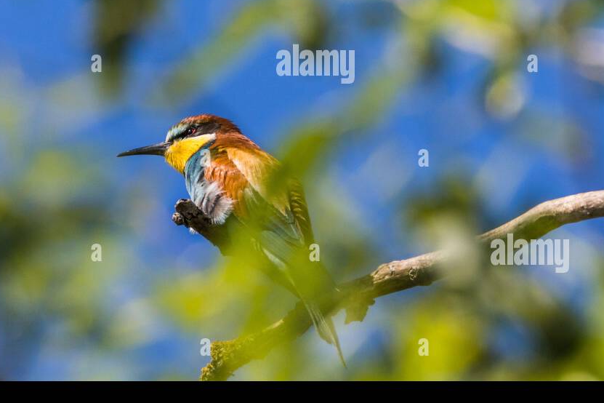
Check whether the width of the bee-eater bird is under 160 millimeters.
yep

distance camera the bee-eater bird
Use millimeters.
1190 millimeters

